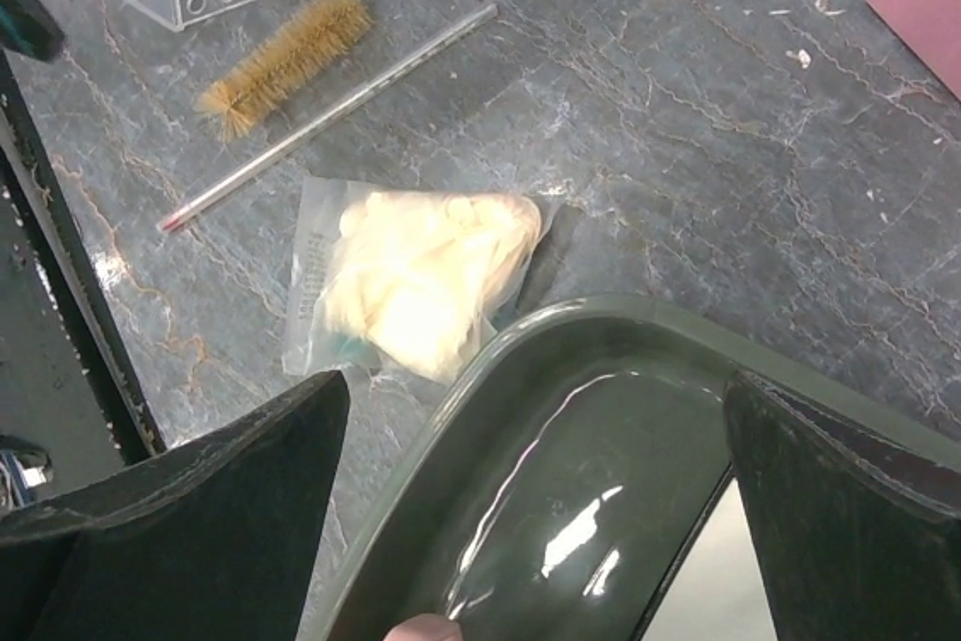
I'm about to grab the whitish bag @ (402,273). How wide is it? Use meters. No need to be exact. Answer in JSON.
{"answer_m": 0.10}

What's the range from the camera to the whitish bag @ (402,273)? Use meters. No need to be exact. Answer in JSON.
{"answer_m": 0.28}

